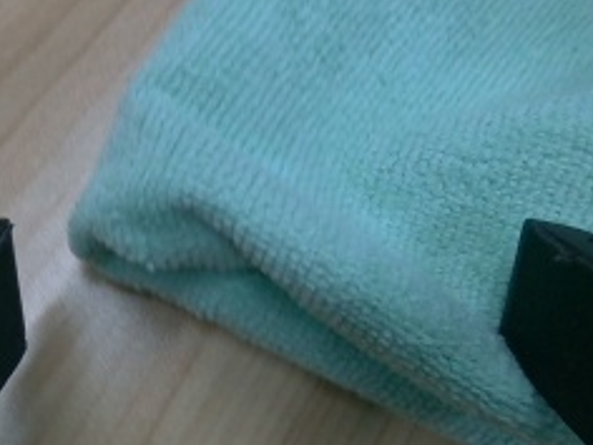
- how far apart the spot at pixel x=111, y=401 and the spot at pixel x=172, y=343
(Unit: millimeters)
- 17 millimetres
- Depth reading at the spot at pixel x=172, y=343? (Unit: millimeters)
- 112 millimetres
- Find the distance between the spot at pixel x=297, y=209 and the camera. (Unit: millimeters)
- 89 millimetres
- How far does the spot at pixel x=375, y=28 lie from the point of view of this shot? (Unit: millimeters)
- 111 millimetres
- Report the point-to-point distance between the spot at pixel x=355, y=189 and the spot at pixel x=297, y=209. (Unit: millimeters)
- 17 millimetres
